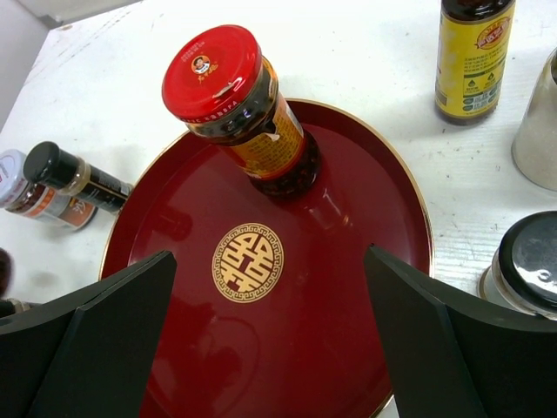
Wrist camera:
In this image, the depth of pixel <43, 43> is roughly 0.71 metres.
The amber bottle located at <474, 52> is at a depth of 0.20 metres.
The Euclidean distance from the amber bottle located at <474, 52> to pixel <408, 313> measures 0.18 metres.
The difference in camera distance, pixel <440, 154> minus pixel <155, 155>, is -0.13 metres.
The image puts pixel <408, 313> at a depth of 0.10 metres.
